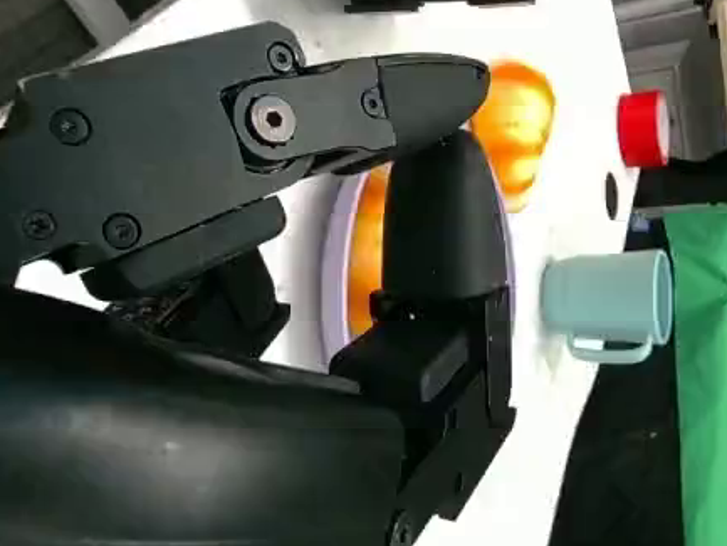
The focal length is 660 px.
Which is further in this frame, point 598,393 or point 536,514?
point 598,393

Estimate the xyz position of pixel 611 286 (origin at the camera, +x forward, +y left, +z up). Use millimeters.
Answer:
(528, -204, -11)

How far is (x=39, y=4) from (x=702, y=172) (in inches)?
50.43

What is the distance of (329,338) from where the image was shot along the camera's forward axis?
0.975 feet

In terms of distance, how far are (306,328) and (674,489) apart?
0.739m

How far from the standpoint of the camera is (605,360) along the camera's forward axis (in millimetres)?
518

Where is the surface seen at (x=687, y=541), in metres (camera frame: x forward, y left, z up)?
(0.792, -0.405, -0.337)

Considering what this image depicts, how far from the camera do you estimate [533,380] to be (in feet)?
1.764

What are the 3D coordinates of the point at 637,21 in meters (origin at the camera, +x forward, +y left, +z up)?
(1.880, -0.807, 0.746)

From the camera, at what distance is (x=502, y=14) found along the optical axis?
0.501 metres

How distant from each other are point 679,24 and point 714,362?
1265 millimetres

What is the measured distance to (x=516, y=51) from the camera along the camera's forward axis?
0.521 m

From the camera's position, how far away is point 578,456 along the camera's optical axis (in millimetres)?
936

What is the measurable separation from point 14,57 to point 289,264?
0.970 m

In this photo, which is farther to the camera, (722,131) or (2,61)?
(722,131)

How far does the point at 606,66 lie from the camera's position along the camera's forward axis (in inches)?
29.66

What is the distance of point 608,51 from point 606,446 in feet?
1.780

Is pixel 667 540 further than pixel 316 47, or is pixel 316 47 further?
pixel 667 540

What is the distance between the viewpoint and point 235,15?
0.875ft

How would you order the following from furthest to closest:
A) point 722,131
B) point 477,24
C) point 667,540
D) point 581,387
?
1. point 722,131
2. point 667,540
3. point 581,387
4. point 477,24

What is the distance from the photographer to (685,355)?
0.989 meters

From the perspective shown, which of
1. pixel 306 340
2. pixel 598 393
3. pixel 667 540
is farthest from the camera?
pixel 598 393

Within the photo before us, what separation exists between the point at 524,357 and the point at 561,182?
18.7 cm
